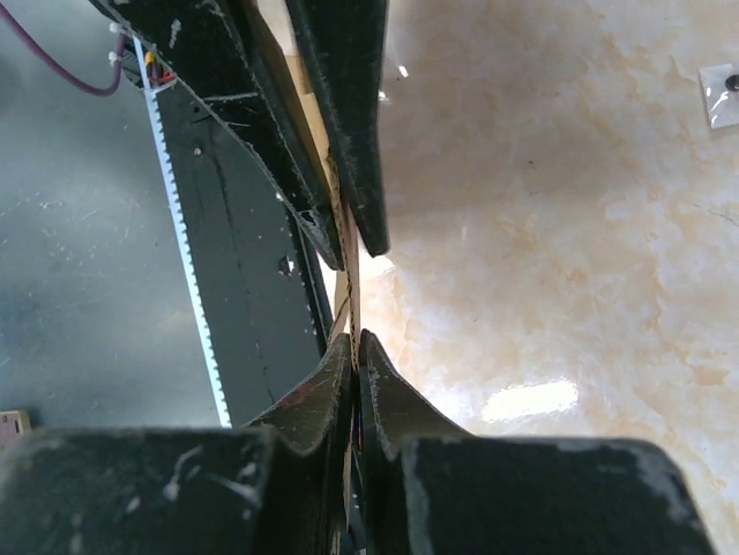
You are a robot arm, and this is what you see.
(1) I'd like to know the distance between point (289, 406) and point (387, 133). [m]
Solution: 0.339 m.
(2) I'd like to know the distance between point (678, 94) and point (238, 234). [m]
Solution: 0.377 m.
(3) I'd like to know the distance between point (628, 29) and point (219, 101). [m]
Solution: 0.356 m.
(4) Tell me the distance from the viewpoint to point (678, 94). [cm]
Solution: 31.8 cm.
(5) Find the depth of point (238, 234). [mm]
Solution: 439 mm.
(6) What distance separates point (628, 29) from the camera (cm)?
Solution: 32.5 cm.
